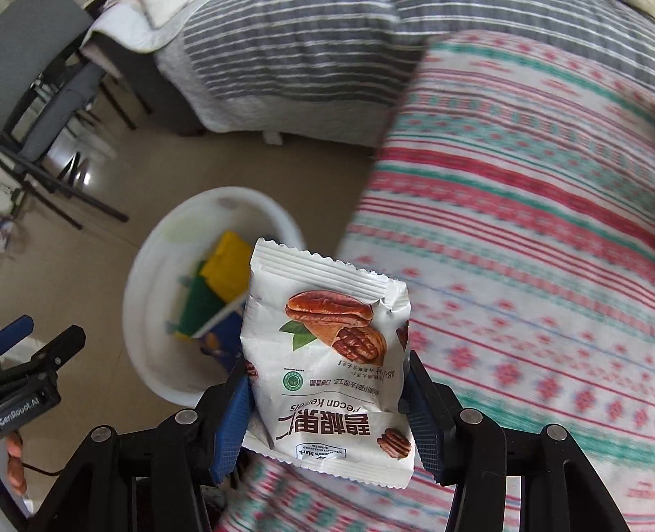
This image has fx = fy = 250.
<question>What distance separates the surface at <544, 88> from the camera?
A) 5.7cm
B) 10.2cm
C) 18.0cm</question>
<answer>C</answer>
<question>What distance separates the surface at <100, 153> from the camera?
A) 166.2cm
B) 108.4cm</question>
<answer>B</answer>
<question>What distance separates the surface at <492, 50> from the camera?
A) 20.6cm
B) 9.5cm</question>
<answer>A</answer>
